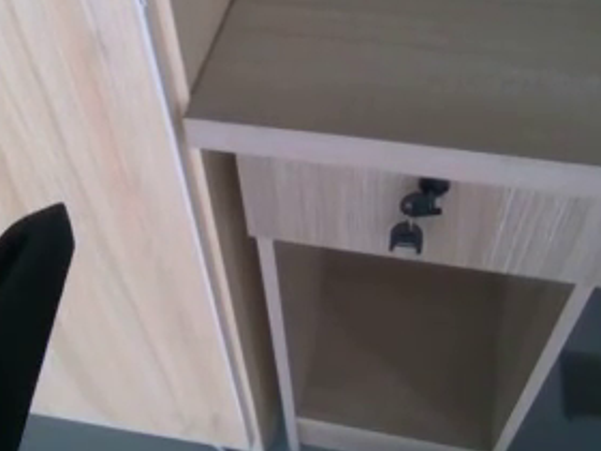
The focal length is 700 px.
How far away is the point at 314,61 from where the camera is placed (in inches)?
20.23

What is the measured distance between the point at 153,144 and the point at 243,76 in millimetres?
81

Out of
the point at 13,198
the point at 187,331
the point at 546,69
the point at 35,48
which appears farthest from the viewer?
the point at 187,331

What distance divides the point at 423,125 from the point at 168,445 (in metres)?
0.792

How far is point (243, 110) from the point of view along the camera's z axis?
481mm

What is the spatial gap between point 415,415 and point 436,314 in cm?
17.0

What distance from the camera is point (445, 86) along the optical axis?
19.45 inches

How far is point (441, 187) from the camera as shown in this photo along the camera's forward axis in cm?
48.9

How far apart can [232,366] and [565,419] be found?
0.594m

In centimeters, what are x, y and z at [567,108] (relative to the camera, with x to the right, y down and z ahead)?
(17.9, -7.8, 47.9)

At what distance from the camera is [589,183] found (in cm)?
45.3

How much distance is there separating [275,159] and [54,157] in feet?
0.579

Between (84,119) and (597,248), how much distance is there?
38.6cm

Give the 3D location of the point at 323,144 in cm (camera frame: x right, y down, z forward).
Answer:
(1.4, -5.3, 47.1)

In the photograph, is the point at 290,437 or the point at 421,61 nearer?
the point at 421,61

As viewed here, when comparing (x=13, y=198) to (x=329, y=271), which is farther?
(x=329, y=271)

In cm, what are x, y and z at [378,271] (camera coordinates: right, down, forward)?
(12.2, 7.4, 110.9)

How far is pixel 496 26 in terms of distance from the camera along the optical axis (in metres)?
0.537

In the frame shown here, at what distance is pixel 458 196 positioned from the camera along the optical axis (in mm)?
496

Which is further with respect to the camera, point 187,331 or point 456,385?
point 456,385

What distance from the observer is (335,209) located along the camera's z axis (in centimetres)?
53.3

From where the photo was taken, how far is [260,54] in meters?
0.517

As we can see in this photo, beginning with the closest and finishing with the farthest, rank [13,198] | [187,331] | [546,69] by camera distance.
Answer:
[546,69] → [13,198] → [187,331]
